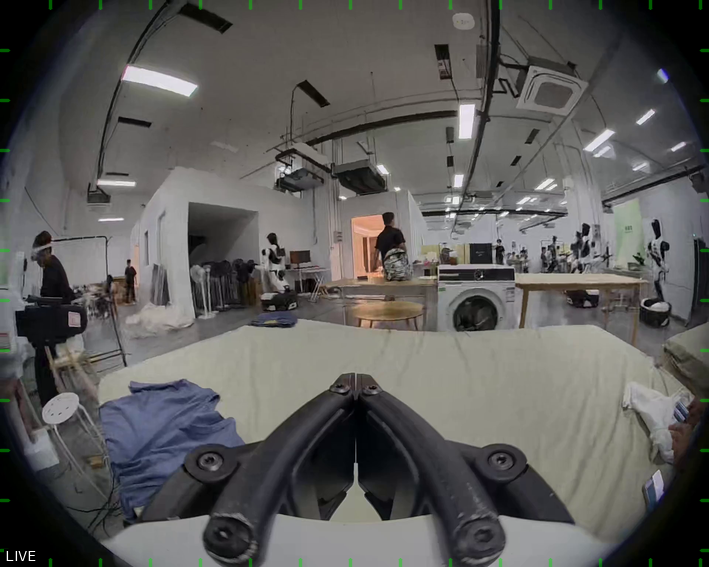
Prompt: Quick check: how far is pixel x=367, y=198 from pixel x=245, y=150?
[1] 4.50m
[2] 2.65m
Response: [1]

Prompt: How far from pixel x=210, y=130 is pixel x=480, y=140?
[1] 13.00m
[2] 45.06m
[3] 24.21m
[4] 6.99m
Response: [4]

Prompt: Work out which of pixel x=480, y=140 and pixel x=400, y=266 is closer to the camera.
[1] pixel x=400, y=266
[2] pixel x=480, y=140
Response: [1]

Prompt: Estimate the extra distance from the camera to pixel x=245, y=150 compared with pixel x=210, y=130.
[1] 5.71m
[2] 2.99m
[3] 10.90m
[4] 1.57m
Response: [4]

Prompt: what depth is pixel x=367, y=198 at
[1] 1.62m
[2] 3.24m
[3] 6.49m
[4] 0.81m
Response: [3]

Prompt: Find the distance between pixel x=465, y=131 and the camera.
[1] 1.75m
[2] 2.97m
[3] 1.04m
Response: [2]

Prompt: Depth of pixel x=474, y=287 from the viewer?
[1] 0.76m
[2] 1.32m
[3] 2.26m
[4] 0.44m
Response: [2]

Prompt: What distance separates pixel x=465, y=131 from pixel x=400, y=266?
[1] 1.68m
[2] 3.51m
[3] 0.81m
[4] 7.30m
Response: [2]

